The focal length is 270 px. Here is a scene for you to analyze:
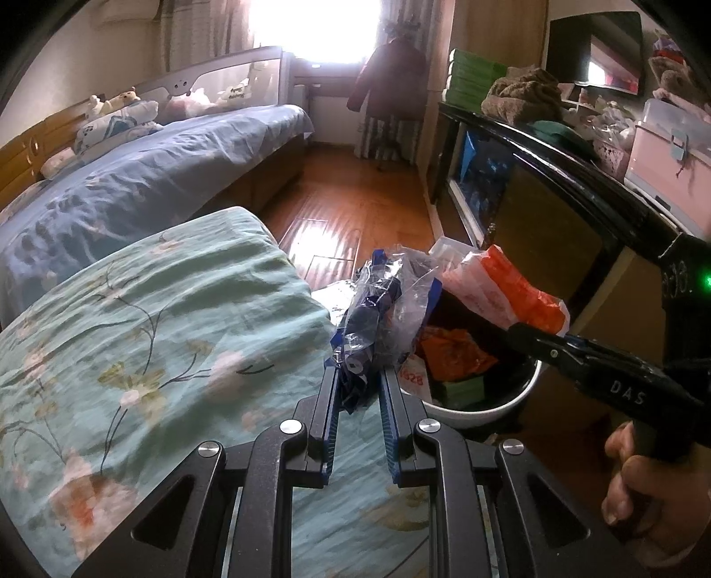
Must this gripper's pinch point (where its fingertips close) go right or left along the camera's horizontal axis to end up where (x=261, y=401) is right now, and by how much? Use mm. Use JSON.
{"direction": "left", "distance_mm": 63}

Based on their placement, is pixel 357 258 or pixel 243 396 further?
pixel 357 258

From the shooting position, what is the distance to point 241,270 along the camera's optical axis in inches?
9.59

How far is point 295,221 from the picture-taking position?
1290 millimetres

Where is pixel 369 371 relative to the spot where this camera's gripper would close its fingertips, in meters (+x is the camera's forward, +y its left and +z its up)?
(-0.017, -0.004, 0.008)

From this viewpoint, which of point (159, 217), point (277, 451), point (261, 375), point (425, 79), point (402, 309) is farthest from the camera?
point (425, 79)

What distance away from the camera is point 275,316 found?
0.21 metres

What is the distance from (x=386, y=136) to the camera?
1939 mm

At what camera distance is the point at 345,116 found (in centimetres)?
196.1

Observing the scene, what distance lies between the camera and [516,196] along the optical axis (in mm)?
460

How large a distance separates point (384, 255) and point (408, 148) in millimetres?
2287

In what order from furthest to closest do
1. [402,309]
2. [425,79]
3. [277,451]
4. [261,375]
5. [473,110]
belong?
[425,79]
[473,110]
[261,375]
[402,309]
[277,451]

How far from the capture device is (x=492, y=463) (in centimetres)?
6.5

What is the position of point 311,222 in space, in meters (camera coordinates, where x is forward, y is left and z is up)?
(1.291, 0.228, 0.404)

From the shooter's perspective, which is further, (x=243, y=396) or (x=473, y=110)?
(x=473, y=110)

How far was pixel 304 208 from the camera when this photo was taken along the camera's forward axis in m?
1.39

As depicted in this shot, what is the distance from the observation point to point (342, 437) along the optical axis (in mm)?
156

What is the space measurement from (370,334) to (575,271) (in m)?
0.36

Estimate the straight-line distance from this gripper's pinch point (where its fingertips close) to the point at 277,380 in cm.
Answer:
7.3

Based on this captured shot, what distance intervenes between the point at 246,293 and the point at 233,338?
48 mm

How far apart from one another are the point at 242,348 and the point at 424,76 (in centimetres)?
203.9

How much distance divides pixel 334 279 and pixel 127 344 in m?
0.88

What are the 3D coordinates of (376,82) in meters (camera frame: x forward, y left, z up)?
(1.452, -0.116, 1.533)

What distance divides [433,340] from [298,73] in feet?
8.01

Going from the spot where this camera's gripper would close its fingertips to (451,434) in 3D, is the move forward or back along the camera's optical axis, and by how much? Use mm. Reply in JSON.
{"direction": "back", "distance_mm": 57}

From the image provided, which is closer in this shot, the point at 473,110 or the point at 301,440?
the point at 301,440

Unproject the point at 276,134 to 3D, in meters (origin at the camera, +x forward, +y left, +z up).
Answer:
(1.070, 0.383, 0.796)
